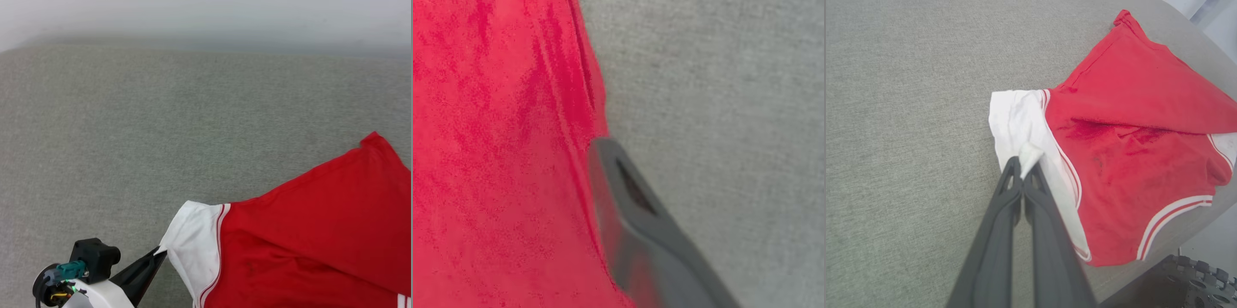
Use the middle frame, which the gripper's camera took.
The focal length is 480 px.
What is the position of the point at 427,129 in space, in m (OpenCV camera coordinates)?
(-0.083, -0.011, 0.196)

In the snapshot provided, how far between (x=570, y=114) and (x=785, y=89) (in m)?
0.09

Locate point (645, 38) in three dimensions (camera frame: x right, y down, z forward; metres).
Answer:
(0.011, -0.051, 0.212)

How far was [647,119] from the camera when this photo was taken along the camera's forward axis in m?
0.22

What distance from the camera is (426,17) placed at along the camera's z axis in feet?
0.62

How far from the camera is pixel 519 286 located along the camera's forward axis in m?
0.21

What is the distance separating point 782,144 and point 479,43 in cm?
13.9

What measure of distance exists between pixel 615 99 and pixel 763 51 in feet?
0.22

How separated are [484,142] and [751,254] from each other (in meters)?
0.13

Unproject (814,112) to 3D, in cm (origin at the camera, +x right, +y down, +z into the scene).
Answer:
(8.2, -1.8, 23.0)

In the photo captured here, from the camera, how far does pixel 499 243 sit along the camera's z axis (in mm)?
206

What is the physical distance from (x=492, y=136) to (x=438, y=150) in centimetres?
2.5

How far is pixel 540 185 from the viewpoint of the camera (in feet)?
0.68

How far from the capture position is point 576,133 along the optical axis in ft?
0.67

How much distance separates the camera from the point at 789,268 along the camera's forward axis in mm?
237

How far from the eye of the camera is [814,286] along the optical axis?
0.24 metres

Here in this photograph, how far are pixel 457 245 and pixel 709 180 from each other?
115 millimetres

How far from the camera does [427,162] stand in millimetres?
198

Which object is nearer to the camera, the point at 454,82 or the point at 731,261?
the point at 454,82
